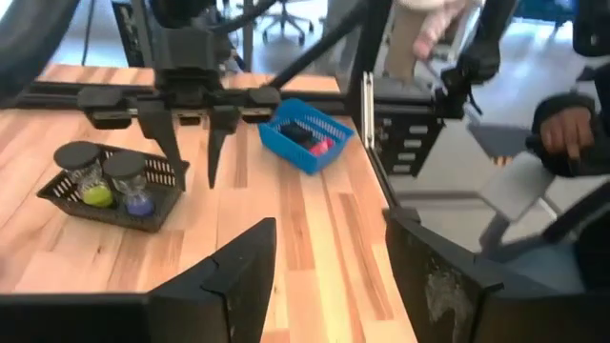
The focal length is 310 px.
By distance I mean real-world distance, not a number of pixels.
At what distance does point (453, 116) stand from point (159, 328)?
0.81 meters

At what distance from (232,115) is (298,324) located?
24.9cm

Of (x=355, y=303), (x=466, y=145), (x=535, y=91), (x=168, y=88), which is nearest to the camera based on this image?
(x=168, y=88)

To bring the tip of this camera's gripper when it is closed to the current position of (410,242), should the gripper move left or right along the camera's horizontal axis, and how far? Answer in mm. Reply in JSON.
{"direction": "right", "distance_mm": 19}

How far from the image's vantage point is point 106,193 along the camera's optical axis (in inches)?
16.56

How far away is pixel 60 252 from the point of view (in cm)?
38.7

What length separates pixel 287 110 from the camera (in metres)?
0.61

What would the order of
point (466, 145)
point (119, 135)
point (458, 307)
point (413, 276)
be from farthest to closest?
point (466, 145) → point (119, 135) → point (413, 276) → point (458, 307)

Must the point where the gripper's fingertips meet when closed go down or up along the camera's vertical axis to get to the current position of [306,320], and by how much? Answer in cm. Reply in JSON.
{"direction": "down", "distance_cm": 15.4}

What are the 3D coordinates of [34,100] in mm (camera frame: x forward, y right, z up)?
(582, -519, 141)

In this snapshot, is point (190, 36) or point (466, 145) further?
point (466, 145)

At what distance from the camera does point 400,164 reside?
2.644ft

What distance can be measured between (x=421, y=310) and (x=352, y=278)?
1.137ft

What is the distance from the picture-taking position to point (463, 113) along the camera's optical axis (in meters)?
0.74

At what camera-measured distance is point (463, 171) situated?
190.1 cm

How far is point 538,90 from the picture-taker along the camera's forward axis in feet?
9.58

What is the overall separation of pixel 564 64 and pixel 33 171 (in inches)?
185.44

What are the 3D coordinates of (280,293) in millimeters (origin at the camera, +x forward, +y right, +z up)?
(384, -33, -149)

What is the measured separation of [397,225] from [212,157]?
24.4 cm

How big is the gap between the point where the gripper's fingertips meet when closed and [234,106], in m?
0.24

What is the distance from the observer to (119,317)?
0.04 meters

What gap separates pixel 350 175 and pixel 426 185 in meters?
1.36

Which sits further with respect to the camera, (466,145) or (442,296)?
(466,145)

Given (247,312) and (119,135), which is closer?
(247,312)

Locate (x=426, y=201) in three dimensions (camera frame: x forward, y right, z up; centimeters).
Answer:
(167.0, 64.7, -14.7)

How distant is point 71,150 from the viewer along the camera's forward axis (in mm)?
378

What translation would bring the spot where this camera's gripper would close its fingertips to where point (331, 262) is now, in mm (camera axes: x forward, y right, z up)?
(316, 23, -102)
